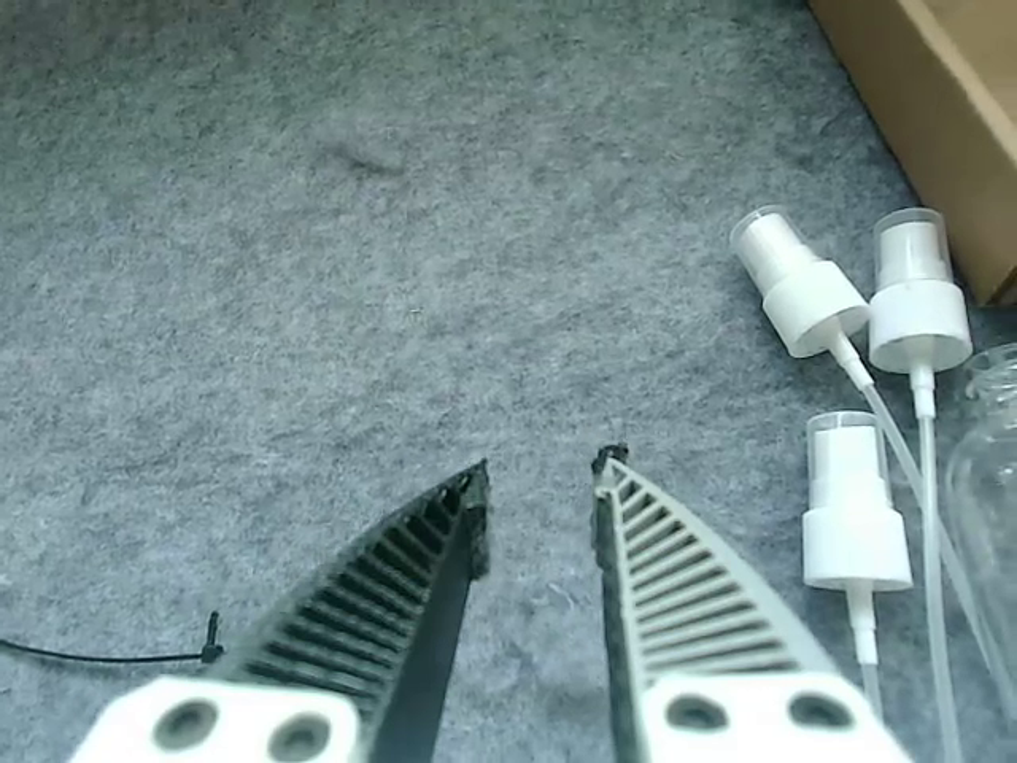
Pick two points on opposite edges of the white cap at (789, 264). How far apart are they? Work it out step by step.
Physical size ≈ 4.3 cm
Edge pixels: (758, 211), (834, 339)
Size in pixels = √((834 - 758)² + (339 - 211)²) = 149 px
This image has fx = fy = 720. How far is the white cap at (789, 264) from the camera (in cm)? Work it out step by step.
Distance from the camera = focal length × physical size / size in pixels = 720 × 4.3 / 149 = 20.8 cm
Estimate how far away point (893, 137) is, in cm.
21.6
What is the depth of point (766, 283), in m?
0.204
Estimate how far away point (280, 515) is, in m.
0.217
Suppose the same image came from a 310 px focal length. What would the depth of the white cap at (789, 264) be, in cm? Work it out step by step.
Distance from the camera = focal length × physical size / size in pixels = 310 × 4.3 / 149 = 8.9 cm
